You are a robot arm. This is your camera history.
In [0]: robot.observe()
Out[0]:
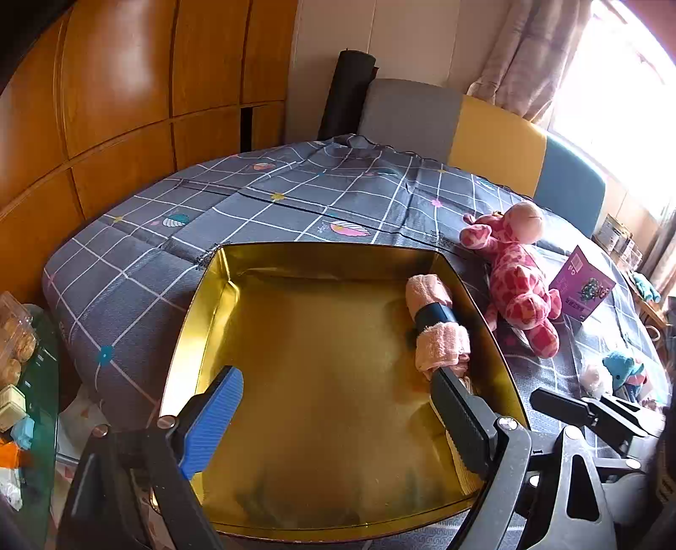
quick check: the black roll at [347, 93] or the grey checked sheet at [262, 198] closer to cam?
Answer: grey checked sheet
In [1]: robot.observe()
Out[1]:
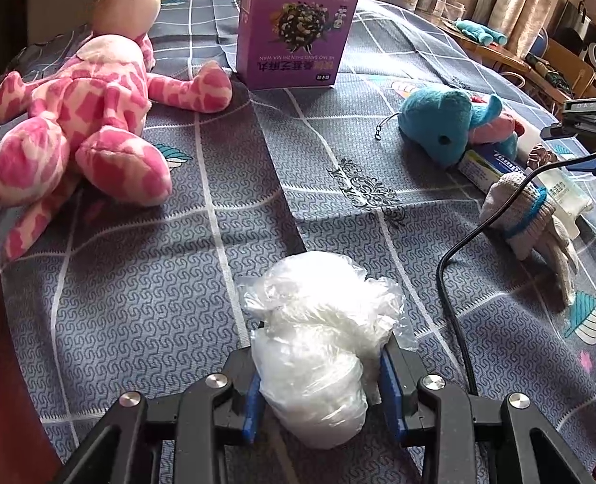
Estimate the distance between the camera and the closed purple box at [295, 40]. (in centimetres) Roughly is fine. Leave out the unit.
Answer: 24
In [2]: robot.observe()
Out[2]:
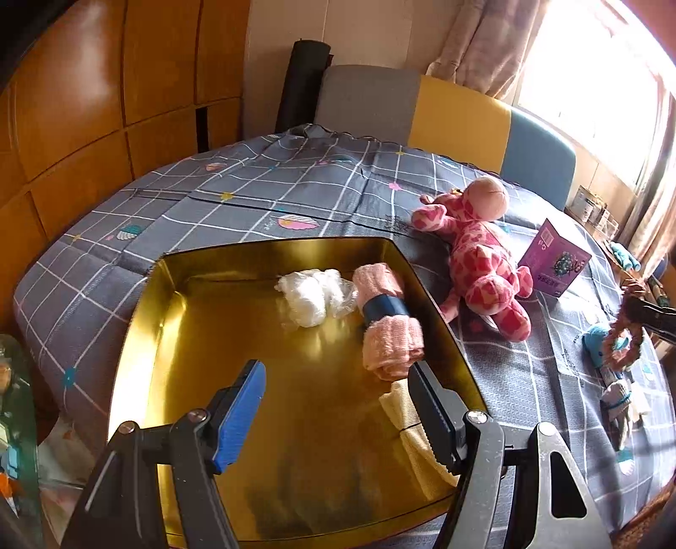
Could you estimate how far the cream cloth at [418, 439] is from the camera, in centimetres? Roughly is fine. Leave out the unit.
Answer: 16
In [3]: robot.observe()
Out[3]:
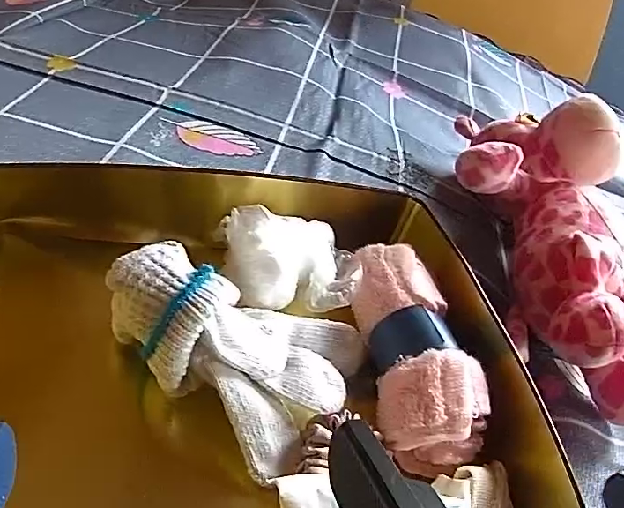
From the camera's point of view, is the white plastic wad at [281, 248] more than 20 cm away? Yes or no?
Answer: Yes
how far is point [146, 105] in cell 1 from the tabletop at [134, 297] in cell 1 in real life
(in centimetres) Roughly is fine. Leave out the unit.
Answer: 12
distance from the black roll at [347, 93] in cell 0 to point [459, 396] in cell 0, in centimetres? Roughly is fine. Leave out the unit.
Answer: 120
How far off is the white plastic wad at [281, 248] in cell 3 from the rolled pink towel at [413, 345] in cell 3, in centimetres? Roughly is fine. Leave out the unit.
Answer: 8
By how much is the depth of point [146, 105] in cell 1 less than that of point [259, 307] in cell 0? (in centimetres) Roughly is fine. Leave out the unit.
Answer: 12
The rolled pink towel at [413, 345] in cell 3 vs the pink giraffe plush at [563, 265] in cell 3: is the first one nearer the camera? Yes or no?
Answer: Yes
